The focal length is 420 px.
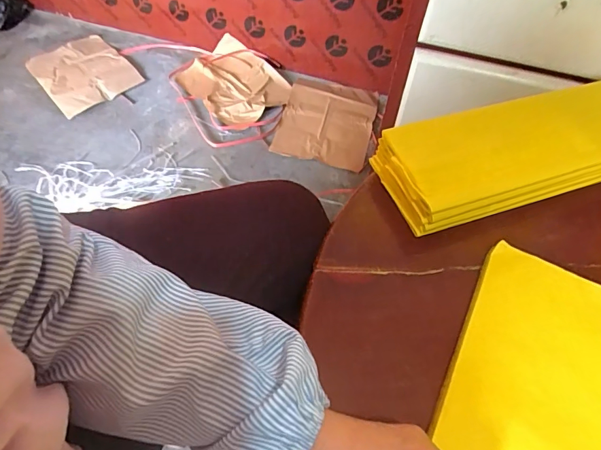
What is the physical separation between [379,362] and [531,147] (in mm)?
300

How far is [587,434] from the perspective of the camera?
1.131 feet

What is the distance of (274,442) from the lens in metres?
0.271

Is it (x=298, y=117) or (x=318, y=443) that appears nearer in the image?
(x=318, y=443)

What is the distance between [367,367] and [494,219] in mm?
231

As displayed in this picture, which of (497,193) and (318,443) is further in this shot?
(497,193)

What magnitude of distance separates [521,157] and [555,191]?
64mm

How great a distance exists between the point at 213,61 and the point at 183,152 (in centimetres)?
40.5

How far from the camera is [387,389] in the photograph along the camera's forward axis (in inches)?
14.61

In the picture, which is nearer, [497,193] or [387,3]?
[497,193]

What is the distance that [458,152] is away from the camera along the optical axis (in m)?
0.468

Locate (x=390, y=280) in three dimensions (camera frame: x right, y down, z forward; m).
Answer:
(0.092, 0.057, 0.436)

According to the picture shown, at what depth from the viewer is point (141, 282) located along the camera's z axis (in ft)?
0.958

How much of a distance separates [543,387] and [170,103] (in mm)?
1256

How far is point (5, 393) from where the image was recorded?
17.7 cm

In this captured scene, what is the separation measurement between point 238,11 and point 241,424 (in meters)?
1.356

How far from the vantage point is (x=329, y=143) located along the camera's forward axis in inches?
50.37

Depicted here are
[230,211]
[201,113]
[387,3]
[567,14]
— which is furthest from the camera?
[201,113]

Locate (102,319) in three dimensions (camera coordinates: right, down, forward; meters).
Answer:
(-0.123, 0.059, 0.261)

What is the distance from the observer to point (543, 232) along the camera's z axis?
0.471 metres

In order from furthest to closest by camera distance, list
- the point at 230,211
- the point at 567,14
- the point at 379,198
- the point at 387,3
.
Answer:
the point at 387,3 > the point at 567,14 > the point at 379,198 > the point at 230,211

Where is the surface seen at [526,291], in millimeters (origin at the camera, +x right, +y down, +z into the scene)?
(223, 66, 422)

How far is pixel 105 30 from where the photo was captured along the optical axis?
1547 mm
